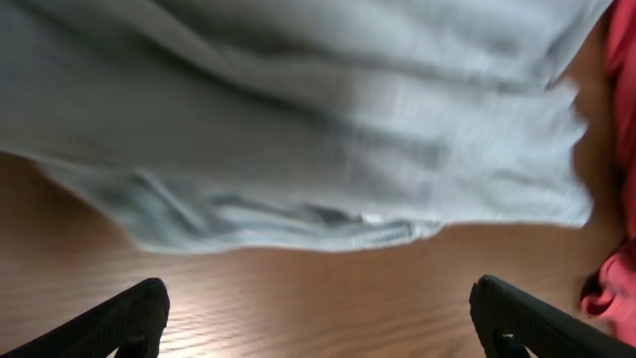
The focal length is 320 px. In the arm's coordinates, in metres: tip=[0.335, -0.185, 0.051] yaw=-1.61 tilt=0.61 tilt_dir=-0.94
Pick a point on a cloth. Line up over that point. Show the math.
Cloth: pixel (368, 109)
Spot straight below the gripper: (253, 240)
Offset right in the image ≈ 0.063 m
Offset up in the image ≈ 0.064 m
Image right, in the arm's axes = (cos(yaw), sin(yaw)) = (cos(-1.61), sin(-1.61)) = (-0.039, -0.999)
Image up, in the arm's axes = (-sin(yaw), cos(yaw)) = (0.999, -0.039)
Move = offset right × image right + offset up × image up = 0.063 × (-0.039, -0.999) + 0.064 × (0.999, -0.039) = (0.061, -0.065) m
Target = tip + move = (0.335, -0.185) + (0.061, -0.065) = (0.396, -0.250) m
Distance to move = √(0.061² + (-0.065)²) = 0.089 m
Lined up already (within 0.02 m)? 0.089 ≥ 0.02, so no
